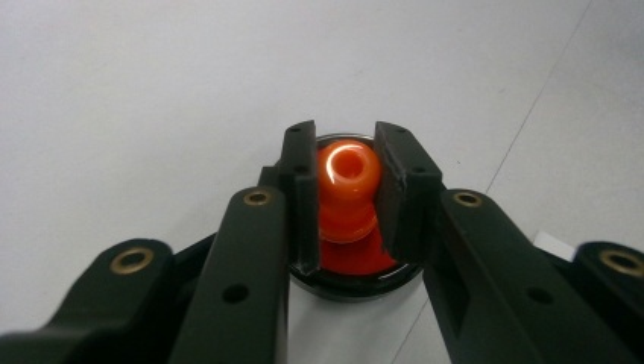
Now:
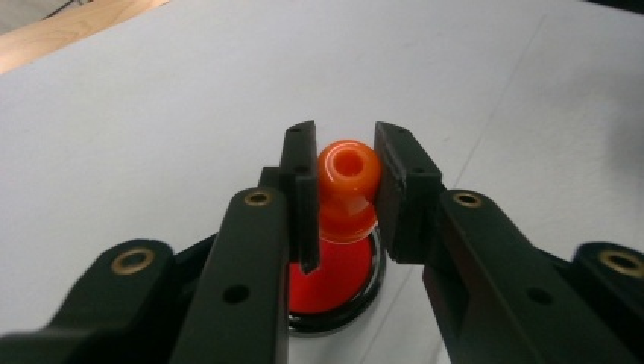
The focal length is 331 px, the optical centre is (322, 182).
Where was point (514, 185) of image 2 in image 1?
[581, 145]
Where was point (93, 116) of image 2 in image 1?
[98, 43]
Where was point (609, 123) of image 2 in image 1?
out of view
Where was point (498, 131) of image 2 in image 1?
[562, 83]
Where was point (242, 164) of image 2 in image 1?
[268, 105]
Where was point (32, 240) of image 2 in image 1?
[30, 177]
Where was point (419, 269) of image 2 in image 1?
hidden
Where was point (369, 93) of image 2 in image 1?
[413, 34]
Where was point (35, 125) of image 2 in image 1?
[32, 49]
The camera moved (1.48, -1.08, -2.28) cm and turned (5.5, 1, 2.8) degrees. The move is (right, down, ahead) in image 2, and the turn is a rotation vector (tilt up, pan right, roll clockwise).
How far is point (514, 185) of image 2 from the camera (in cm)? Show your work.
Match in image 1: (581, 145)
Lens distortion: small
Corrected for the turn = (581, 145) rotated by (-5.5, -1, -2.8) degrees = (569, 165)
Parallax in x = 569 - 514 = 55 px
Pixels from centre = 569 - 322 = 247 px
Depth = (focal length · move right - pixels from centre · move ahead) / parallax = (331 · 1.48 - 247 · (-2.28)) / 55 = (489.88 - (-563.16)) / 55 = 1053.04 / 55 = 19.1 cm
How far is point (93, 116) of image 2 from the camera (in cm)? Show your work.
Match in image 1: (98, 43)
Lens distortion: small
Corrected for the turn = (98, 43) rotated by (-5.5, -1, -2.8) degrees = (91, 88)
Parallax in y = 88 - 116 = -28 px
Pixels from centre = 88 - 182 = -94 px
Depth = (focal length · move down - pixels from centre · move ahead) / parallax = (331 · (-1.08) - (-94) · (-2.28)) / (-28) = (-357.48 - 214.32) / (-28) = -571.8 / (-28) = 20.4 cm
